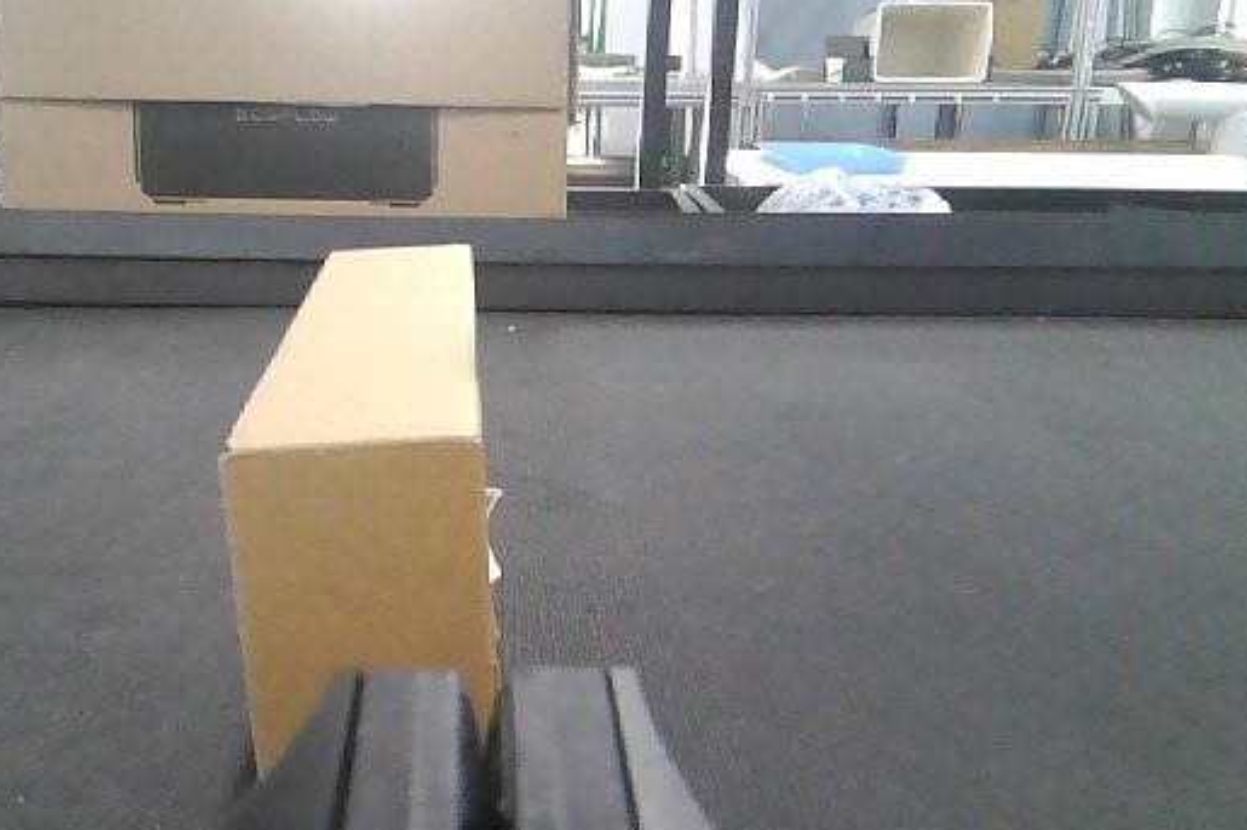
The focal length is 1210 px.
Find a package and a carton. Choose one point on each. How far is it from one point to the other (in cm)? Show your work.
Package: at (364, 533), depth ~ 28.6 cm
Carton: at (284, 112), depth ~ 97.5 cm
Offset across the image ~ 29.3 cm
Depth offset = 97.5 - 28.6 = 68.9 cm
Straight-line distance = sqrt(offset across the image**2 + depth offset**2) = sqrt(29.3**2 + 68.9**2) = 74.9 cm
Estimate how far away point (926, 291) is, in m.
0.986
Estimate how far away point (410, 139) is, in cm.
98.0
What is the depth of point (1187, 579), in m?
0.527
